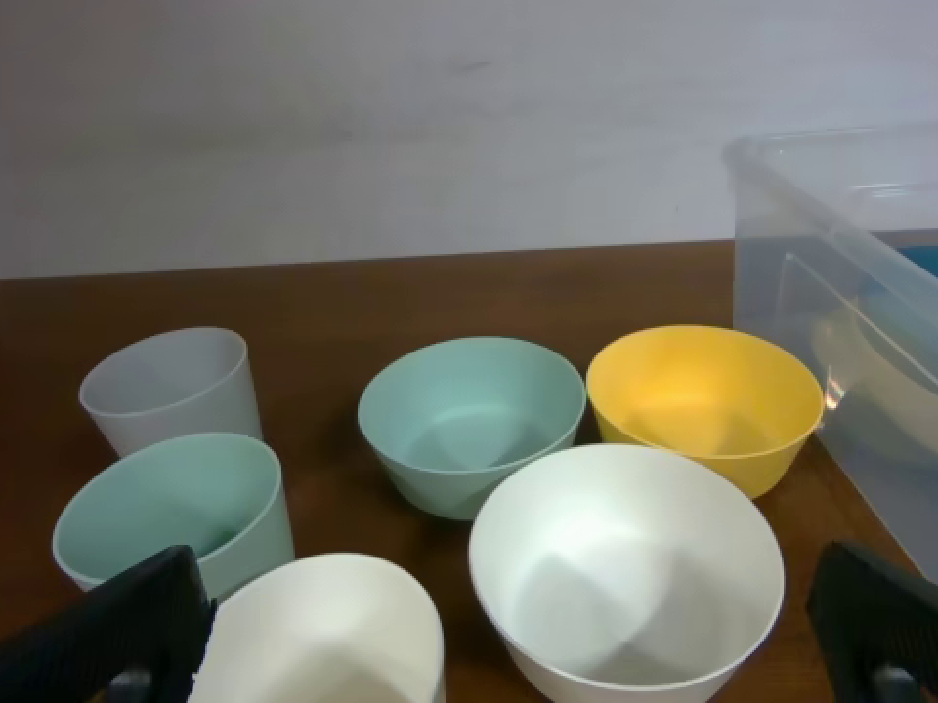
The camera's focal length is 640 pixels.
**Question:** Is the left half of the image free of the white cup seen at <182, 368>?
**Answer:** no

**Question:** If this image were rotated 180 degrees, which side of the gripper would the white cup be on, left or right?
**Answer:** right

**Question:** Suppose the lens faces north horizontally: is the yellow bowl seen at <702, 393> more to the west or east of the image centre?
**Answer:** east

